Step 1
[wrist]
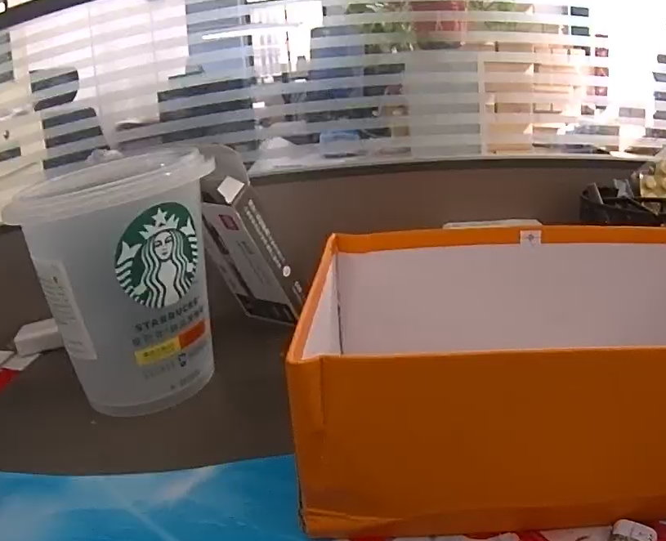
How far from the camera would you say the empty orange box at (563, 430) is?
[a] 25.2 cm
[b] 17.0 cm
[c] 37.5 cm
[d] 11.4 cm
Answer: a
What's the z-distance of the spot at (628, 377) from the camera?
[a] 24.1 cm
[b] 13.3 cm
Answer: a
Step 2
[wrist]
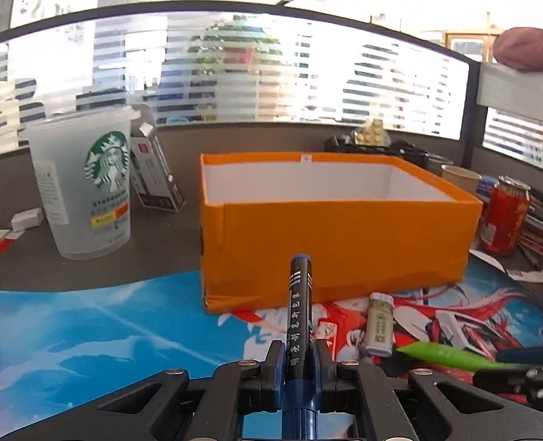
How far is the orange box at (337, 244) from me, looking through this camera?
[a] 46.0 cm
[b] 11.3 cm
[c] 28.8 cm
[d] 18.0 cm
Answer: c
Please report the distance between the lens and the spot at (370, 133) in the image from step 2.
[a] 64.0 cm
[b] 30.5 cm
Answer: a
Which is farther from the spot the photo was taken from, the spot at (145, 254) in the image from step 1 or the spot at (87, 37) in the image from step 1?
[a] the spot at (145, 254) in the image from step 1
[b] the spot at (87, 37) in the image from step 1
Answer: b
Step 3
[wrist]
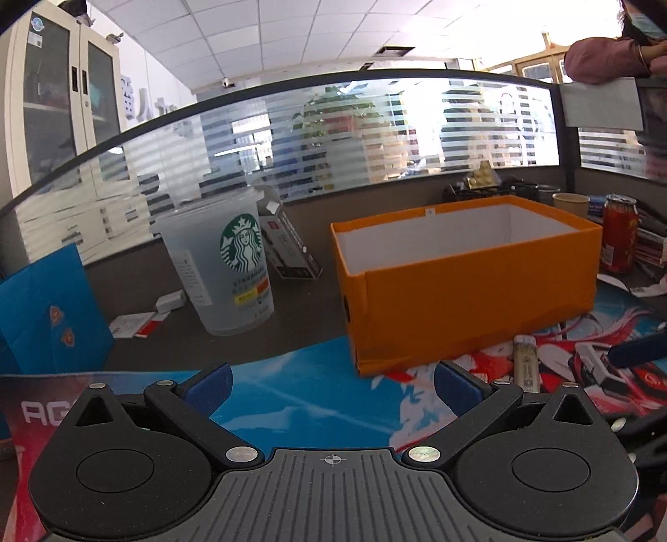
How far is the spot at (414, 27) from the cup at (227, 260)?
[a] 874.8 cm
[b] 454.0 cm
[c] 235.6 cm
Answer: b
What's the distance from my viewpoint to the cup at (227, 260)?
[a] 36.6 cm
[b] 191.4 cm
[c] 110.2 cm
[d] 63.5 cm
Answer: a
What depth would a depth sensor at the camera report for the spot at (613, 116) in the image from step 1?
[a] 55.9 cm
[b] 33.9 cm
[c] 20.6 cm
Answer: a
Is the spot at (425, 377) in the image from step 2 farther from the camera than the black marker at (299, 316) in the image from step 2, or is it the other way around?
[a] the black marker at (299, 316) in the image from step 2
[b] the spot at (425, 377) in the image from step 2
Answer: a
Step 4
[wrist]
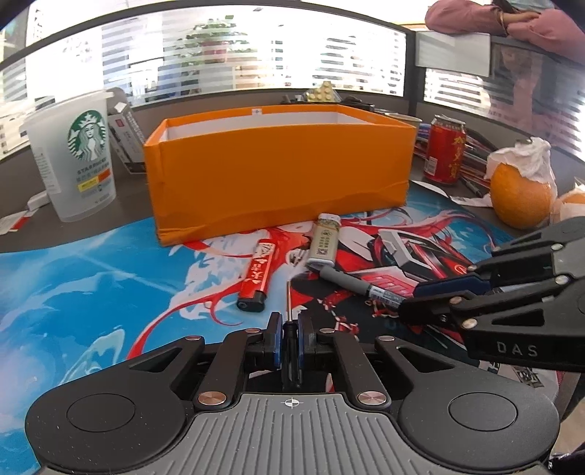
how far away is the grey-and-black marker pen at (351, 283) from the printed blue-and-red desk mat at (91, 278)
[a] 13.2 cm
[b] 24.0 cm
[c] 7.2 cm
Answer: b
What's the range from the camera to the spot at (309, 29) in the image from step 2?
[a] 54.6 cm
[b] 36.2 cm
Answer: a
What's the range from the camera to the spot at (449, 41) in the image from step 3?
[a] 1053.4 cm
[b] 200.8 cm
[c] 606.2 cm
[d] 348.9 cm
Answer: d
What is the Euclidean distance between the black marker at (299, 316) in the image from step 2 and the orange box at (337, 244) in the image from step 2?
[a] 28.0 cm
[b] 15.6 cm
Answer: b
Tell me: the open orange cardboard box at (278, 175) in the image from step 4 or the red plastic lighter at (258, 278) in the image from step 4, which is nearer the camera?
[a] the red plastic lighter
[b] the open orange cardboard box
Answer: a
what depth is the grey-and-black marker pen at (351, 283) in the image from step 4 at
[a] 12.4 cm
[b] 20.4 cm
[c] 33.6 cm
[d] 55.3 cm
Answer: b
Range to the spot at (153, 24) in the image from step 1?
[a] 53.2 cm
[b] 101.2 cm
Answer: a
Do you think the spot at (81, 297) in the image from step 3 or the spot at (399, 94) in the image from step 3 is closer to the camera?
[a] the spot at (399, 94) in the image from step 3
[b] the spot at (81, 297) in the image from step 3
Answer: b
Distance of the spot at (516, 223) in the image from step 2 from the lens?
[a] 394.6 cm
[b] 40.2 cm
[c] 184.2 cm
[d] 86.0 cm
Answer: b
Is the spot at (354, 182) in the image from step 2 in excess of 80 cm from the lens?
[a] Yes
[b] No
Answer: b
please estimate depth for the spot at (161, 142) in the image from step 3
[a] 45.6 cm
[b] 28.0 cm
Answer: a
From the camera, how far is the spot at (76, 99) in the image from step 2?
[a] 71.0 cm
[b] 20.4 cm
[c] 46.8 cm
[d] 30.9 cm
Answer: c
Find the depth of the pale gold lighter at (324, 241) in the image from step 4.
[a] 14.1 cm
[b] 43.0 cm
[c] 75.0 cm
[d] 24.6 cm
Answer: d
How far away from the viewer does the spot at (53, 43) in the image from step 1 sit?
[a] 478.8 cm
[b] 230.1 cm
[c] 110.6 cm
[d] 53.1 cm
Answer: d
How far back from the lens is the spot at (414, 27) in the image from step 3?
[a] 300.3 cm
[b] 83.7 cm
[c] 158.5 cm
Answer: a
